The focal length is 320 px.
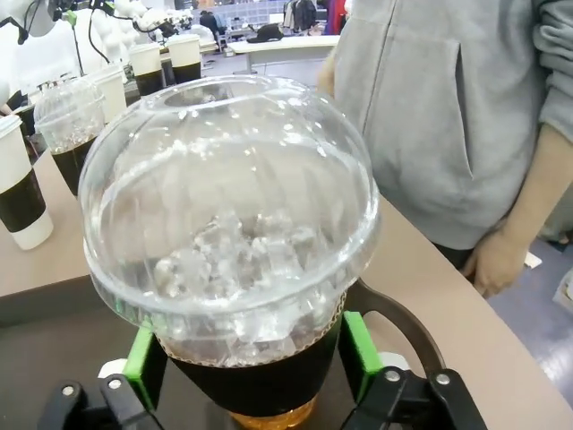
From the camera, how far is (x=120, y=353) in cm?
21.3

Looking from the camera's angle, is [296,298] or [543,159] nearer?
[296,298]

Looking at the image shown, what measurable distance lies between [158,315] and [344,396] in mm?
158

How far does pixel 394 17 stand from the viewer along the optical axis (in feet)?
1.074

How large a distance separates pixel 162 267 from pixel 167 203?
0.016m

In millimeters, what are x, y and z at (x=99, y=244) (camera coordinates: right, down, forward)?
(-49, 6, 76)

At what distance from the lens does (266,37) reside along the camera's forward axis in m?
1.932

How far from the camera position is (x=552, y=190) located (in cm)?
30.3

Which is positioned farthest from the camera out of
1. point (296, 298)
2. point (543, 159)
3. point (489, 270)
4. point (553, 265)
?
point (553, 265)

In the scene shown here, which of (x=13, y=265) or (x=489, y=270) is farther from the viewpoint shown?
(x=489, y=270)

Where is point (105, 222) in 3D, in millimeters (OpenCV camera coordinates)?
(-48, 0, 76)

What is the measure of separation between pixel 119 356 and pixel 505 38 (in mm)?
477

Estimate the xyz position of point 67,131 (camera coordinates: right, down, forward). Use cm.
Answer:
(-22.6, -9.5, 27.1)

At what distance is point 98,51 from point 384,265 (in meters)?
2.555

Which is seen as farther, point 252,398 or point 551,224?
point 551,224

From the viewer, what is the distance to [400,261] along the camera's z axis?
279 millimetres

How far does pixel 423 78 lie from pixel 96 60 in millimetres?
2727

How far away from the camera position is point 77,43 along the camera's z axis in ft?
6.287

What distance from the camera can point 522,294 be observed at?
48.74 inches

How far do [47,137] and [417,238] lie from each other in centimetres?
40.2

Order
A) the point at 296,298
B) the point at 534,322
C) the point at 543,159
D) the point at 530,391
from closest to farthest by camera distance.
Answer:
the point at 296,298 < the point at 530,391 < the point at 543,159 < the point at 534,322

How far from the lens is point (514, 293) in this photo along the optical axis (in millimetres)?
1252

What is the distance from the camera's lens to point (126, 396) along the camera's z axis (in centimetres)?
7.6
